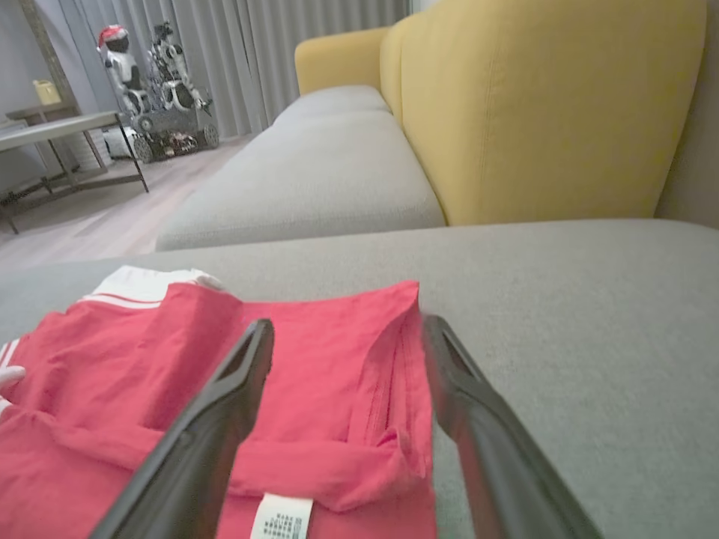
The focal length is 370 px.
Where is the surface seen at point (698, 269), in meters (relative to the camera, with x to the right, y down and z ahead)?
(0.319, 0.000, 0.353)

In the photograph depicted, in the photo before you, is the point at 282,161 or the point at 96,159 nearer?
the point at 282,161

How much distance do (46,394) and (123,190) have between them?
8.502ft

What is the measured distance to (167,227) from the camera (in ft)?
2.317

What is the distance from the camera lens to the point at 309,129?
50.26 inches

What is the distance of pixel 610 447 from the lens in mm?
204

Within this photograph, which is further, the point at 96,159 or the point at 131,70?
the point at 131,70

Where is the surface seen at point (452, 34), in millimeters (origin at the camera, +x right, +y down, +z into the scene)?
(156, -395, 652)

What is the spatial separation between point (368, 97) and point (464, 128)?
158.4cm

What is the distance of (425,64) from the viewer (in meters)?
0.912

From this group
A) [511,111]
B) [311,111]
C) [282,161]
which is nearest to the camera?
[511,111]

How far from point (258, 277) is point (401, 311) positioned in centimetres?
18.3

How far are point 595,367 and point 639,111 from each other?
450 mm

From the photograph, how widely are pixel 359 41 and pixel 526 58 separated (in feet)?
8.128

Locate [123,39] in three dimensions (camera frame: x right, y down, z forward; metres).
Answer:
(-2.010, -1.963, 3.124)

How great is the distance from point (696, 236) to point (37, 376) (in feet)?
2.174

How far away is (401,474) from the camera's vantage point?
0.552 ft

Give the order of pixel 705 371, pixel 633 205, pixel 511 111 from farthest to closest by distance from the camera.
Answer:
1. pixel 633 205
2. pixel 511 111
3. pixel 705 371

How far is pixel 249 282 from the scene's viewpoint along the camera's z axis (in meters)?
0.389

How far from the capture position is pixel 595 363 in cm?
25.5

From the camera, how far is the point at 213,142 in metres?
3.292

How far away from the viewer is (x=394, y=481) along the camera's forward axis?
0.554 ft
